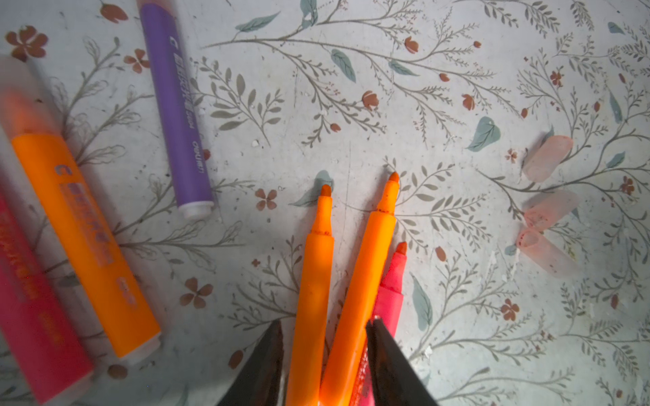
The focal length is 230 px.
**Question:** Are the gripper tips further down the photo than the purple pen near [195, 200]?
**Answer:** Yes.

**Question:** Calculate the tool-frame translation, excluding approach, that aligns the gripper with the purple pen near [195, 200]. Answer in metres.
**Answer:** You'd move 0.059 metres left and 0.042 metres up.

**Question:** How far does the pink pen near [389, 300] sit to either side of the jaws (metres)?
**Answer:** From here, 0.034 metres right.

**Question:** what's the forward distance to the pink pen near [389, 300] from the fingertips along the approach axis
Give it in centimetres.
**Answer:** It's 2.3 centimetres.

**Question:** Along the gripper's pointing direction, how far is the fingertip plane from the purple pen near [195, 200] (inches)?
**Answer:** 1.2 inches along the approach axis.

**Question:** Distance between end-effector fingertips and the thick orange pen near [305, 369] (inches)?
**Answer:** My estimate: 1.1 inches.

